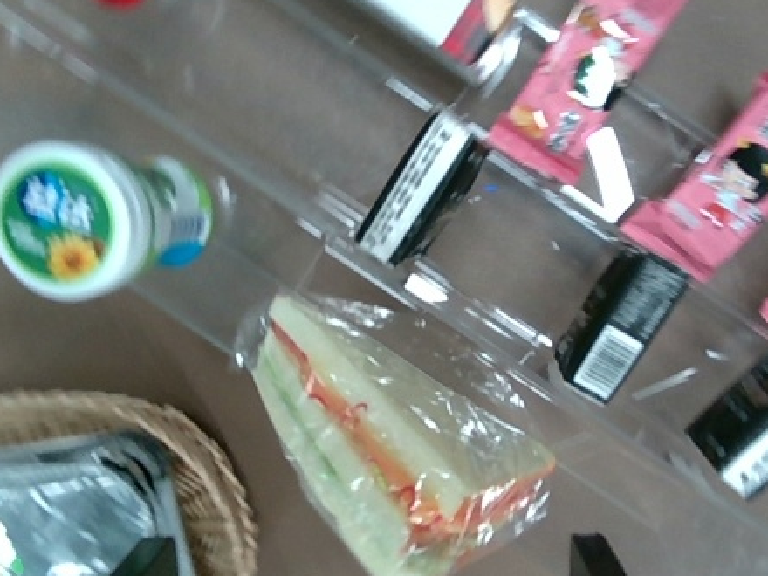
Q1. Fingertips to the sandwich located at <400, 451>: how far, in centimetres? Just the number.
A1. 9.1

